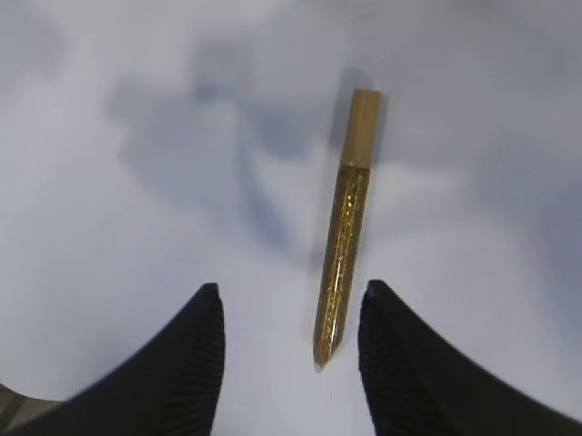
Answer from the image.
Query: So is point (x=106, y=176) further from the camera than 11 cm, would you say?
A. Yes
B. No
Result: A
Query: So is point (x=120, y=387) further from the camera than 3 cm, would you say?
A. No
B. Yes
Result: B
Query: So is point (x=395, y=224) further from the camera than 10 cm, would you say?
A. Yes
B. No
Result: A
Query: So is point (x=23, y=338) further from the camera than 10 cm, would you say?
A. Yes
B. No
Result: A
